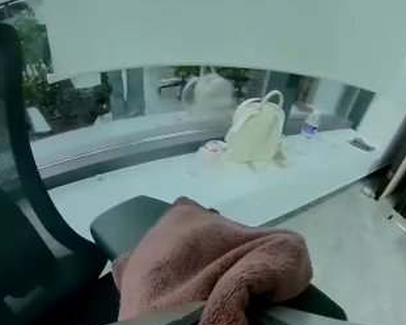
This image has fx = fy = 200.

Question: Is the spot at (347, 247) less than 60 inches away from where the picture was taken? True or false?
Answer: True

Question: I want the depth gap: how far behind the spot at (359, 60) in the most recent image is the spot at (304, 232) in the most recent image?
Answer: 9.8 inches

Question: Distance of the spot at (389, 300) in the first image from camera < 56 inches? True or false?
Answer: True

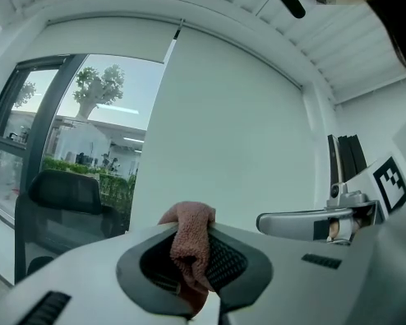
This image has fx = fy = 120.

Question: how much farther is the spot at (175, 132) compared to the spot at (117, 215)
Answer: 9.1 inches

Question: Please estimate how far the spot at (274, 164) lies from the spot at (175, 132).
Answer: 32.8 inches

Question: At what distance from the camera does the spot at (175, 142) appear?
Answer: 28.5 inches

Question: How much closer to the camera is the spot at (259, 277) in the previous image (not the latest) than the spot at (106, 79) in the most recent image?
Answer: 23.3 inches

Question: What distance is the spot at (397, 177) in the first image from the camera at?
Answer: 47.9 inches

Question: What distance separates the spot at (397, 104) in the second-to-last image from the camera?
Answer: 41.1 inches

